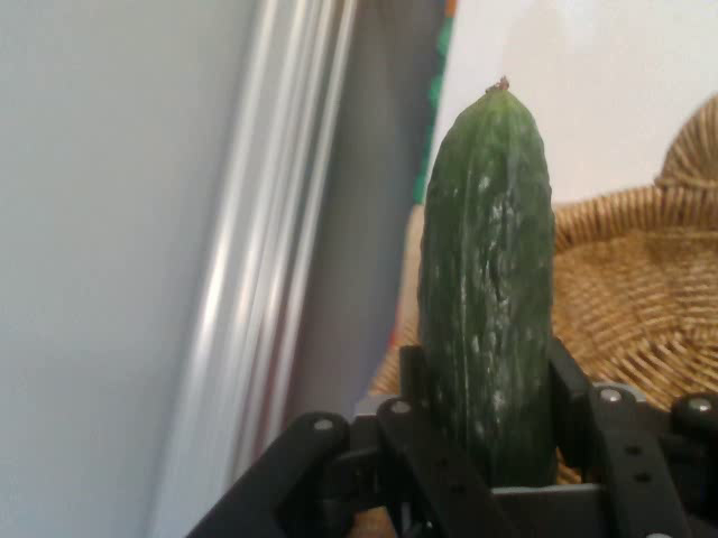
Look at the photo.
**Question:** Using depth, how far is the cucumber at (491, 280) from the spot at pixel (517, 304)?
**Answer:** ~0.8 centimeters

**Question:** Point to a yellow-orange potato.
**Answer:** I don't see any yellow-orange potato in this image.

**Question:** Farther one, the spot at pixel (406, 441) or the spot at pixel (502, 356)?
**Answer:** the spot at pixel (502, 356)

